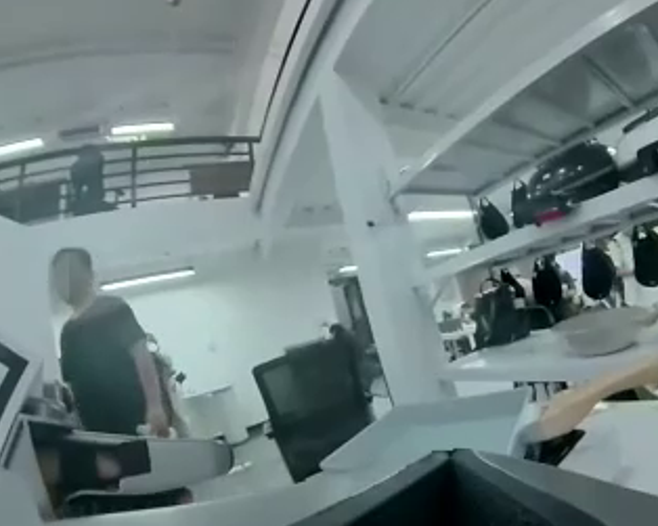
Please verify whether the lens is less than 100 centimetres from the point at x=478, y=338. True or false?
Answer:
false
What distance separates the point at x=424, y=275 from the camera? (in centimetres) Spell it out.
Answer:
one hundred twenty-six centimetres
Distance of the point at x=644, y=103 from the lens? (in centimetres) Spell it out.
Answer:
seventy-three centimetres
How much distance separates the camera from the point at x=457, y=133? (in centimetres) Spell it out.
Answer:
ninety-eight centimetres
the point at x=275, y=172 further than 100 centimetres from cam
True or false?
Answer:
true
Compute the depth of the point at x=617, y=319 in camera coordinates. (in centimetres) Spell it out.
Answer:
sixty-one centimetres
